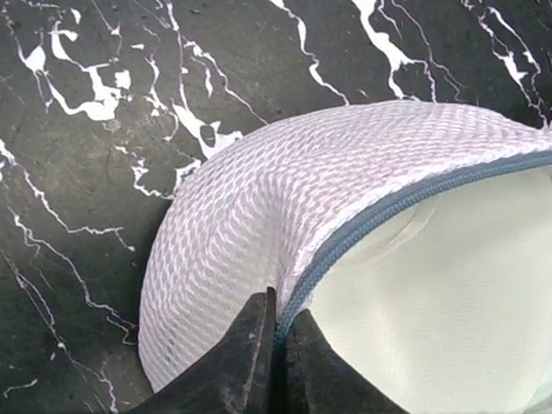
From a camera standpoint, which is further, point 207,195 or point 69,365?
point 69,365

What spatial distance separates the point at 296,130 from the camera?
0.192 meters

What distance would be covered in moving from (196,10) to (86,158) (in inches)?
3.09

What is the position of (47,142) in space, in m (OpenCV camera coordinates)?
(-0.090, -0.025, 0.240)

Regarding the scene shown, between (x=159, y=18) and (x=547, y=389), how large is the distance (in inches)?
8.21

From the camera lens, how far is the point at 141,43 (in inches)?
9.92

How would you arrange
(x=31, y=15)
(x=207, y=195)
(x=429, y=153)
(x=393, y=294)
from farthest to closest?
(x=31, y=15) → (x=393, y=294) → (x=207, y=195) → (x=429, y=153)

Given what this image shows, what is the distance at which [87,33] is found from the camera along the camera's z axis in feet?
0.805

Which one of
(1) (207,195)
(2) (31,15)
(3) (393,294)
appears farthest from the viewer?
(2) (31,15)

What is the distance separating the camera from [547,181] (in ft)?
0.669

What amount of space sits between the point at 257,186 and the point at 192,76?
11.0 cm

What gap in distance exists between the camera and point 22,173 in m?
0.236

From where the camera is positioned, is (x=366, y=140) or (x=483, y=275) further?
(x=483, y=275)

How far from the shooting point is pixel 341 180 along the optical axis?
14.3cm

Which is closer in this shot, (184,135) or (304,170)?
(304,170)

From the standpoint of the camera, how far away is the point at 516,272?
0.671ft

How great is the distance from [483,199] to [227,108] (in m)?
0.116

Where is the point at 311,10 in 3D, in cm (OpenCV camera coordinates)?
(1.6, -8.9, 27.6)

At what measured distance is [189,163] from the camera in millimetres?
257

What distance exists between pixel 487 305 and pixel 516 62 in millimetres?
160

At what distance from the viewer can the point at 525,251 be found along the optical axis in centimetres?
20.4

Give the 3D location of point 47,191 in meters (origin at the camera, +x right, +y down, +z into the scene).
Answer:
(-0.091, -0.006, 0.239)

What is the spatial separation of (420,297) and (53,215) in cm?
14.6
